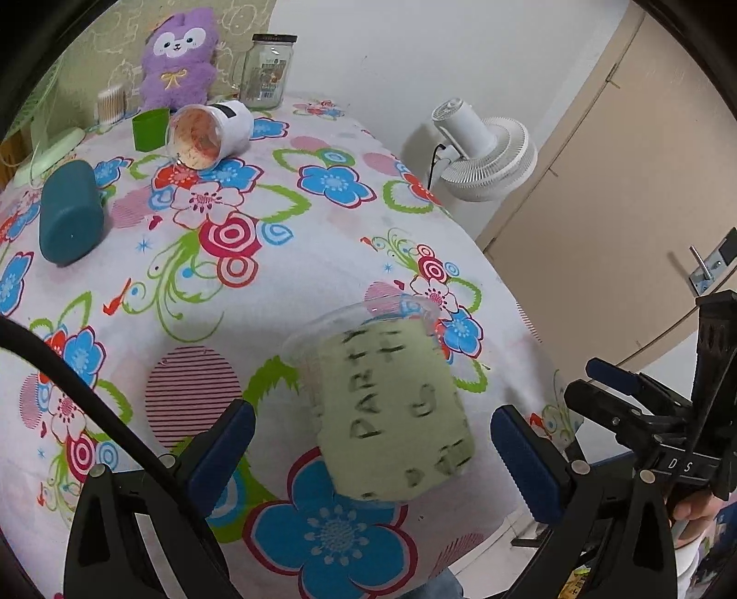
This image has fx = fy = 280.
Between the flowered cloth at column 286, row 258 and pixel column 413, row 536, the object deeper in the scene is the flowered cloth at column 286, row 258.
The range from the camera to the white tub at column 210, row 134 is 23 cm.
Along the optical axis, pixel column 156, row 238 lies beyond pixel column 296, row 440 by 3 cm.
